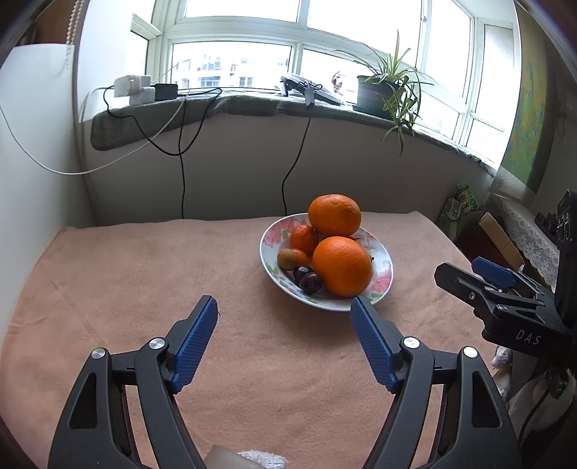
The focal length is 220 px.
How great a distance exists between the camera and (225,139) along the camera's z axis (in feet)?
1.336

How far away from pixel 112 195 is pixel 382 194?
2.395 ft

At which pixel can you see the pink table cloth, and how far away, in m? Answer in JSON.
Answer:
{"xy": [126, 274], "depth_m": 0.241}

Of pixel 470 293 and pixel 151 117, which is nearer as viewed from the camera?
pixel 470 293

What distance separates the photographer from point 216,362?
183mm

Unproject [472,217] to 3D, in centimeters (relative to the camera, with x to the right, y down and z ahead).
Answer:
(73.6, -9.0, 63.2)

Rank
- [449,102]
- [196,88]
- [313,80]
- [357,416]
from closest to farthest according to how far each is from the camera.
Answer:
[357,416] → [196,88] → [313,80] → [449,102]

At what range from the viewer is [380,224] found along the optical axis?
41.6cm

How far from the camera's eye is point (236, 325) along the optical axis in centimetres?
21.9

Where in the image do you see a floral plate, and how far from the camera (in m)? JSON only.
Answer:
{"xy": [383, 285], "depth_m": 0.249}

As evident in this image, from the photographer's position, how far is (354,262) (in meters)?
0.227

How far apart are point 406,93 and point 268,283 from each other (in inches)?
21.03

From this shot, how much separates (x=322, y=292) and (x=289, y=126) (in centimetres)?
35.0

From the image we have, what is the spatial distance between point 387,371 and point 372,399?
149mm

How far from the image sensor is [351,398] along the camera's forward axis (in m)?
0.161

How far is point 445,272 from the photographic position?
128mm

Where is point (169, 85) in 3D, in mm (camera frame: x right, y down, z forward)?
(-259, -350, 362)

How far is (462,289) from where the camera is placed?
0.110 m

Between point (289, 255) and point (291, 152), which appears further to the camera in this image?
point (291, 152)
